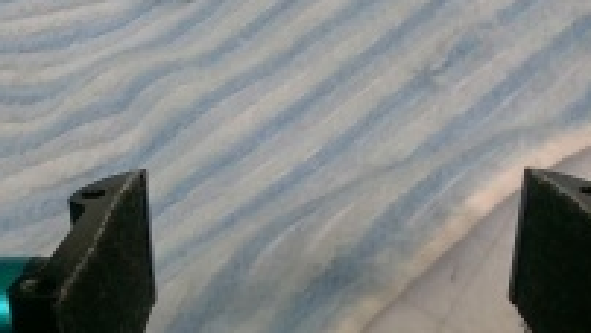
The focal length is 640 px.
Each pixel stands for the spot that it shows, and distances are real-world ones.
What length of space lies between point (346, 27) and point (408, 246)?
80 millimetres

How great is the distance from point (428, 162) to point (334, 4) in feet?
0.23

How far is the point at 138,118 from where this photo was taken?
192 millimetres

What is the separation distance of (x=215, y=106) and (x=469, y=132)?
7.4 centimetres

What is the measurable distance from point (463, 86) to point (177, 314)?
101 mm

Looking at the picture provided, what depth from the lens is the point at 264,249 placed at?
0.16 meters

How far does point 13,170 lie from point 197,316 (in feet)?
0.26

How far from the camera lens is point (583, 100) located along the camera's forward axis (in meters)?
0.18

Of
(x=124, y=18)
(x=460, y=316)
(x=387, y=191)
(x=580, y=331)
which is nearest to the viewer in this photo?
(x=580, y=331)

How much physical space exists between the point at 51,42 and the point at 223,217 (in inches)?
3.97

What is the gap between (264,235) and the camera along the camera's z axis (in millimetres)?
163

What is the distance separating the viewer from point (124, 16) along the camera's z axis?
22.2 centimetres

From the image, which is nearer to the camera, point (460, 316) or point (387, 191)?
point (460, 316)

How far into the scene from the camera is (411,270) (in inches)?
6.01

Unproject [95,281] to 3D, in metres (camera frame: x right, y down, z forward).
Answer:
(-0.026, 0.015, 0.080)

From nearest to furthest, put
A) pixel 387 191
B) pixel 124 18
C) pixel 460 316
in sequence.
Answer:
pixel 460 316, pixel 387 191, pixel 124 18

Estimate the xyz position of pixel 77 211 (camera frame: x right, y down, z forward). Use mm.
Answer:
(-32, 7, 91)

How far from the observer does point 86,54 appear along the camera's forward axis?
0.21 metres

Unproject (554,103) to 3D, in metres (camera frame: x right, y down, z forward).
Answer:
(0.070, -0.017, 0.177)

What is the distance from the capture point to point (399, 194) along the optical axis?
166 mm

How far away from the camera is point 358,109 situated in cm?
18.4

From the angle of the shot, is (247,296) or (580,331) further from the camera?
(247,296)

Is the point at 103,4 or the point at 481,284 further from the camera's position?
the point at 103,4
